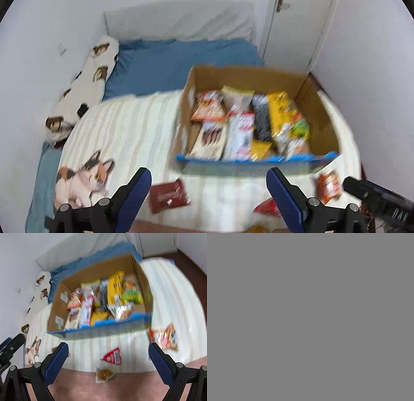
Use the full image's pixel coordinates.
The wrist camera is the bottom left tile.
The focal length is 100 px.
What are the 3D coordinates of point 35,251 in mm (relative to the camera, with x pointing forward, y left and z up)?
(1124, 1140, 1064)

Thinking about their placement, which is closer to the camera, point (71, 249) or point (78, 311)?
point (78, 311)

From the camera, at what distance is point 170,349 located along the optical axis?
223 mm

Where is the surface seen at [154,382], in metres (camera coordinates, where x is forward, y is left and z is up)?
(0.207, -0.135, -0.179)

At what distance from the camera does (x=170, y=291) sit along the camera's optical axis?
0.280m

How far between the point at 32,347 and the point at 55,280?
3.925 feet

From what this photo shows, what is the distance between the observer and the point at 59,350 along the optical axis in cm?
8.8

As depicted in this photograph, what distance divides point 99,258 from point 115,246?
324 mm

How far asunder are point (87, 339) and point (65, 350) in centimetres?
24.9

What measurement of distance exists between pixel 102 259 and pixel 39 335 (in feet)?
3.660

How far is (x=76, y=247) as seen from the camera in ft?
4.087

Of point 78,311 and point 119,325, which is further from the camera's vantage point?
point 78,311

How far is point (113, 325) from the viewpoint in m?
0.237

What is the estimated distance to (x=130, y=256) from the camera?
1.006 ft

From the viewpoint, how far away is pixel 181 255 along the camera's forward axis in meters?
1.260

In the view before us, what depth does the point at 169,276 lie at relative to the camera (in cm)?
29.9

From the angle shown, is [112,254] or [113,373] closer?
[113,373]
